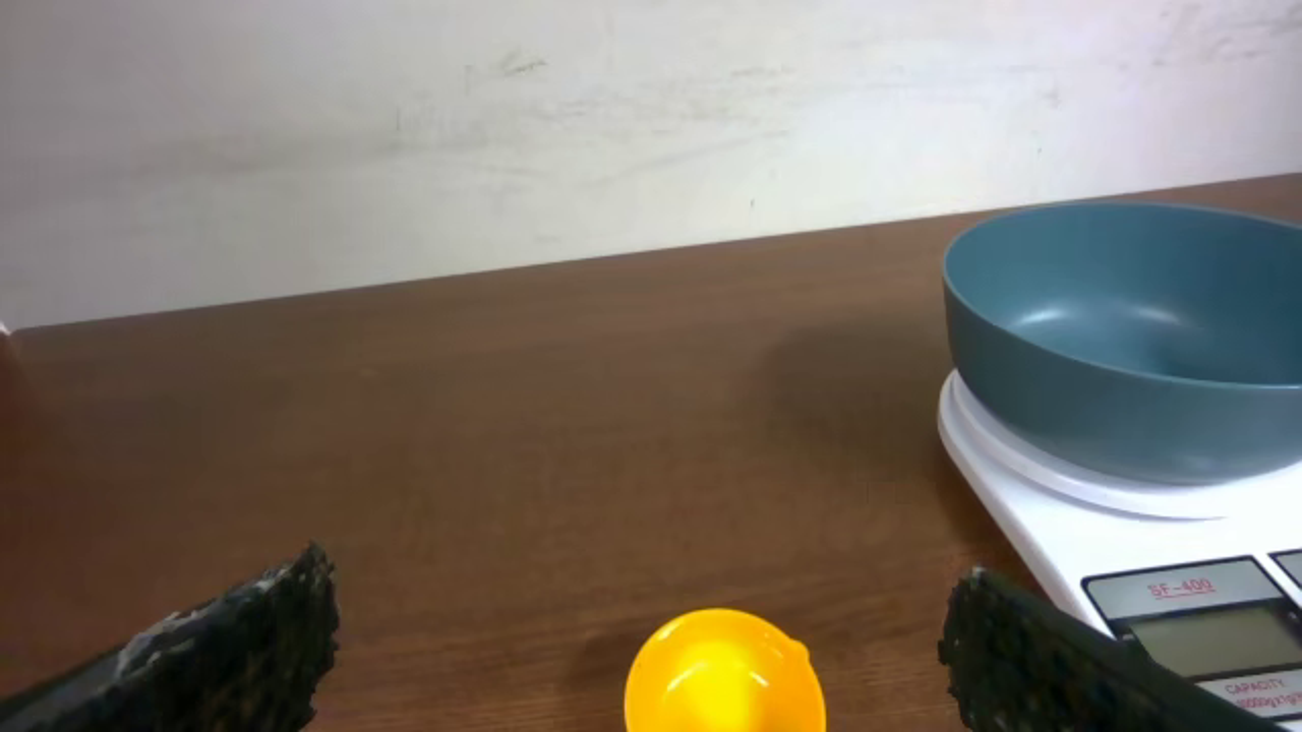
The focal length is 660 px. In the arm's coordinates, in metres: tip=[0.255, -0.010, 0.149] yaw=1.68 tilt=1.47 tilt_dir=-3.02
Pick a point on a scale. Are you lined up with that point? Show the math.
Scale: at (1164, 560)
Spot straight below the gripper: below the picture
Error right in the picture ≈ 0.182 m
Error up in the picture ≈ 0.114 m
Picture right, in the arm's axes = (cos(yaw), sin(yaw)) = (cos(1.68), sin(1.68)) = (-0.109, 0.994)
Picture up, in the arm's axes = (-sin(yaw), cos(yaw)) = (-0.994, -0.109)
Move = error right · picture right + error up · picture up = 0.182 · (-0.109, 0.994) + 0.114 · (-0.994, -0.109) = (-0.133, 0.168) m
New position = tip + move = (0.255, -0.010) + (-0.133, 0.168) = (0.122, 0.158) m
Length of the move = √((-0.133)² + 0.168²) = 0.214 m
Lined up (within 0.02 m)? 0.214 ≥ 0.02, so no
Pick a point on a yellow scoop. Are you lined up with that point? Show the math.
Yellow scoop: at (721, 678)
Spot straight below the gripper: below the picture
Error right in the picture ≈ 0.009 m
Error up in the picture ≈ 0.079 m
Picture right, in the arm's axes = (cos(yaw), sin(yaw)) = (cos(1.68), sin(1.68)) = (-0.109, 0.994)
Picture up, in the arm's axes = (-sin(yaw), cos(yaw)) = (-0.994, -0.109)
Move = error right · picture right + error up · picture up = 0.009 · (-0.109, 0.994) + 0.079 · (-0.994, -0.109) = (-0.080, 0.000) m
New position = tip + move = (0.255, -0.010) + (-0.080, 0.000) = (0.175, -0.010) m
Length of the move = √((-0.080)² + 0.000²) = 0.080 m
Lined up (within 0.02 m)? 0.080 ≥ 0.02, so no
